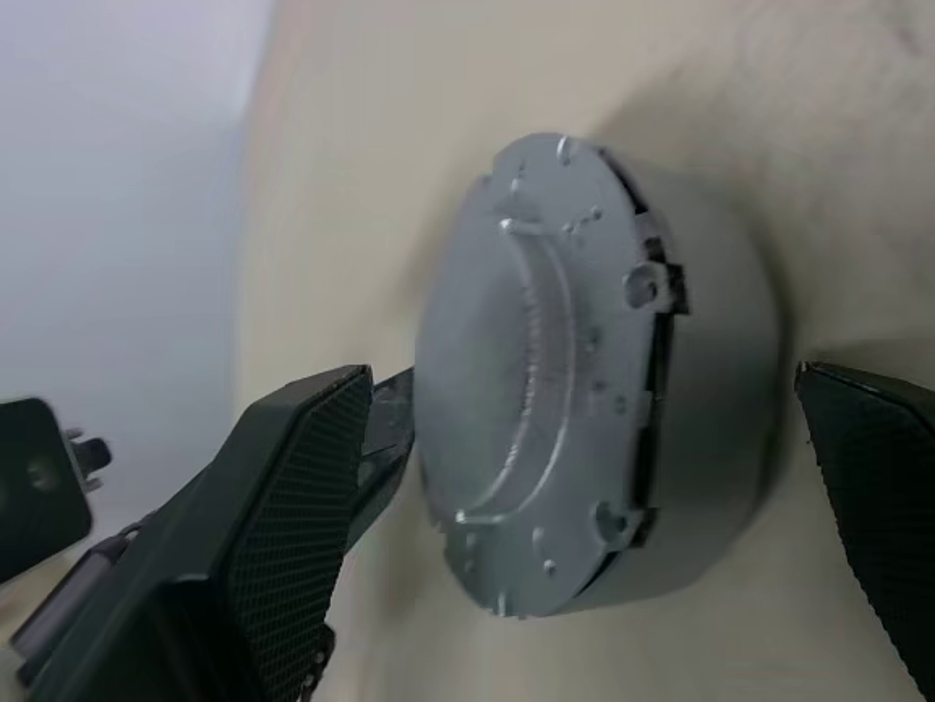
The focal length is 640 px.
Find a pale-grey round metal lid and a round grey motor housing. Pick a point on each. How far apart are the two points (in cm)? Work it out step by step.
Pale-grey round metal lid: at (535, 341), depth ≈ 9.3 cm
Round grey motor housing: at (595, 362), depth ≈ 8.7 cm
Offset across the image ≈ 0.8 cm
Depth offset = 9.3 - 8.7 = 0.6 cm
Distance = √(offset across the image² + depth offset²) = √(0.8² + 0.6²) = 1.0 cm
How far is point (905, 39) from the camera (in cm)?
8.9
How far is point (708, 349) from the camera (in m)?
0.09
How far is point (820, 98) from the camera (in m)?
0.10
